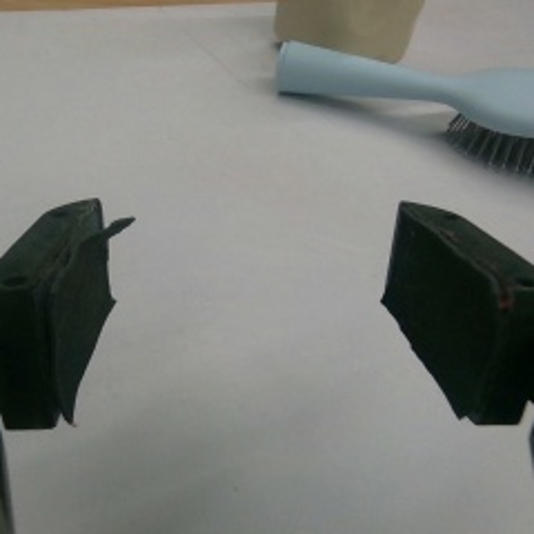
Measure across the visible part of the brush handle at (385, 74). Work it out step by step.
True size ≈ 10.2 cm
Edge pixels: (279, 67), (457, 79)
Size in the image = √((457 − 279)² + (79 − 67)²) = 178 px
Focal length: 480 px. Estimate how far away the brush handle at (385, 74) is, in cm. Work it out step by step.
Depth = focal length × true size ÷ size in the image = 480 × 10.2 ÷ 178 = 27.5 cm
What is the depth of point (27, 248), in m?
0.086
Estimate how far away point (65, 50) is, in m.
0.329
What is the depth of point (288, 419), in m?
0.149
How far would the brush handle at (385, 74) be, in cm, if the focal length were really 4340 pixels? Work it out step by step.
Depth = focal length × true size ÷ size in the image = 4340 × 10.2 ÷ 178 = 248.7 cm
